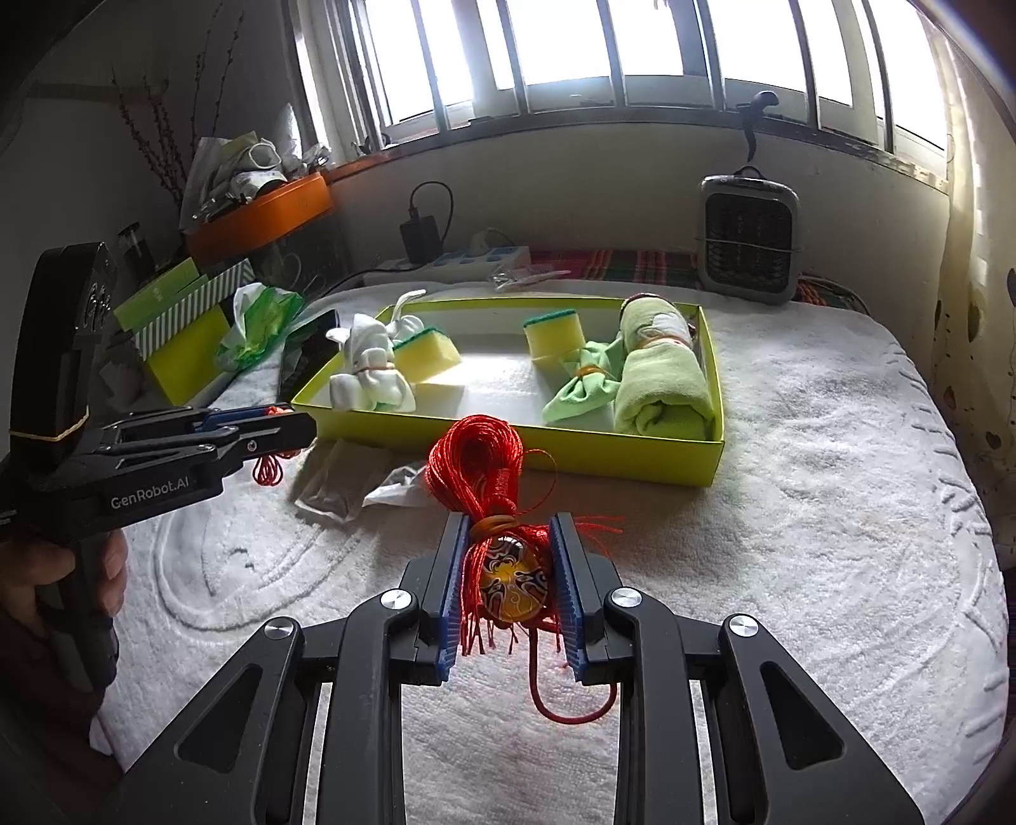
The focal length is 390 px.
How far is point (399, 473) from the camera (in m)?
0.207
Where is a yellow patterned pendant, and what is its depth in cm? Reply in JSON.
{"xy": [513, 582], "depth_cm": 10.3}
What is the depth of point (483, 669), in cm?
14.0
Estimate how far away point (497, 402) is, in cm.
26.0
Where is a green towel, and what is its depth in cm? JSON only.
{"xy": [661, 399], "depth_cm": 18.3}
